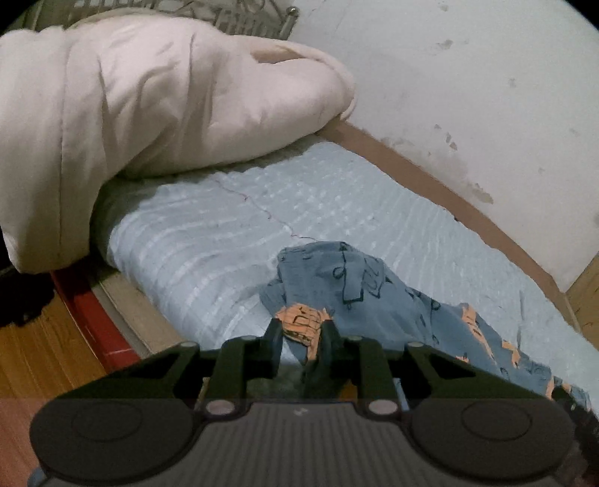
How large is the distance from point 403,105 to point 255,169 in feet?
3.965

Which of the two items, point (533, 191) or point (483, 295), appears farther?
point (533, 191)

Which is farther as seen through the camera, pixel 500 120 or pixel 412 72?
pixel 412 72

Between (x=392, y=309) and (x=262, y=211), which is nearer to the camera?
(x=392, y=309)

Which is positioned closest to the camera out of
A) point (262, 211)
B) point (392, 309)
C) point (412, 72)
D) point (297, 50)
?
point (392, 309)

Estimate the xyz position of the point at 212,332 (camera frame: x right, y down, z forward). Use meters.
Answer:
(-0.058, 0.047, 0.170)

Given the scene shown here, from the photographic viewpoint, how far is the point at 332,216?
0.367 metres

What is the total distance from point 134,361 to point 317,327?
0.476 feet

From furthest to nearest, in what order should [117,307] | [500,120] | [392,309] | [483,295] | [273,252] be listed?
[500,120]
[483,295]
[273,252]
[117,307]
[392,309]

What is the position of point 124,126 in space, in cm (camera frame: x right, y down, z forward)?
(-13.2, -9.9, 15.8)

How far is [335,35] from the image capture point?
118.4 centimetres

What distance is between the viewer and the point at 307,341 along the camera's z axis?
15.1 centimetres

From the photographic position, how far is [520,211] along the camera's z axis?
3.560 feet

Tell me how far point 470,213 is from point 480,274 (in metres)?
0.754

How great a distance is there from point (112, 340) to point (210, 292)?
0.101 metres

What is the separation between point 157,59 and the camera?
0.162 metres

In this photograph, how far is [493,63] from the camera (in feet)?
2.788

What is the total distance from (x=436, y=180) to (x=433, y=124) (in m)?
0.300

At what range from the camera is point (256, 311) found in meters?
0.179

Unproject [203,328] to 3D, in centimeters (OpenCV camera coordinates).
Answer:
(-6.5, 4.5, 17.2)

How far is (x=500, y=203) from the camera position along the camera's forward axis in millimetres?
1137

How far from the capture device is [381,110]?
50.30 inches

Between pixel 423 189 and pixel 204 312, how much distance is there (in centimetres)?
96.8
